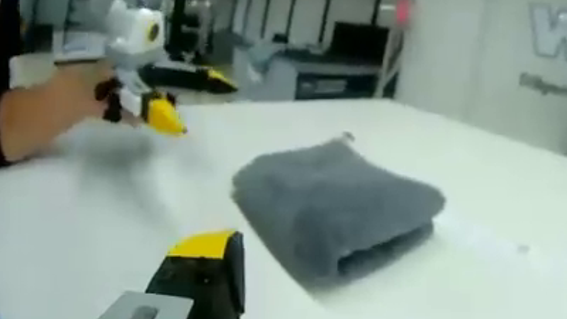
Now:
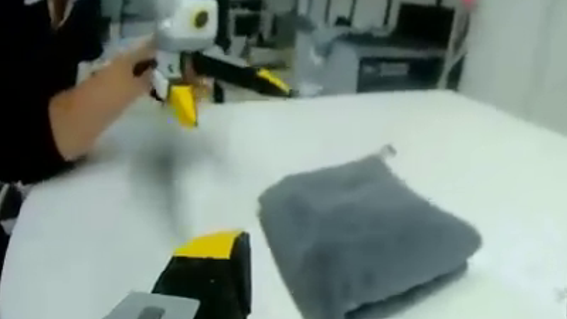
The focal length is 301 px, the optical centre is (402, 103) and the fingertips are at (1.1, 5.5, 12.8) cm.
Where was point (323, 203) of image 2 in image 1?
[298, 180]
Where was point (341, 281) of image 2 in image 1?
[332, 230]
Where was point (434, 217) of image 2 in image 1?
[403, 184]
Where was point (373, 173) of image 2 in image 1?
[339, 154]
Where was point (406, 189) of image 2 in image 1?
[371, 165]
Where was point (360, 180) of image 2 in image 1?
[328, 160]
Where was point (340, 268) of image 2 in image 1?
[330, 220]
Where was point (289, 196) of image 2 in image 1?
[264, 175]
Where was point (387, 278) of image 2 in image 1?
[372, 228]
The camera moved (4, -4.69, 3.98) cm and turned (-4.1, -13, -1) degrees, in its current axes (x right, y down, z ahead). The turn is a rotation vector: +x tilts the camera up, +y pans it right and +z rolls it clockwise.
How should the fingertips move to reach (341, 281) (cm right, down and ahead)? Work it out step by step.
Same point in image 1: (332, 230)
Lens distortion: too large to triangulate
Depth ~ 19.5 cm
Right of the camera ~ -4.6 cm
Down from the camera ~ 13.4 cm
From the fingertips = (right, down, depth) - fingertips = (-4.6, 13.4, 19.5) - (1.1, 5.5, 12.8) = (-5.7, 7.9, 6.7) cm
Would closing now pinch that exact spot? no
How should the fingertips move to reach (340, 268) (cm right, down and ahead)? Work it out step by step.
Same point in image 1: (330, 220)
Lens distortion: too large to triangulate
Depth ~ 20.6 cm
Right of the camera ~ -4.8 cm
Down from the camera ~ 12.9 cm
From the fingertips = (right, down, depth) - fingertips = (-4.8, 12.9, 20.6) - (1.1, 5.5, 12.8) = (-5.9, 7.4, 7.8) cm
Would closing now pinch that exact spot? no
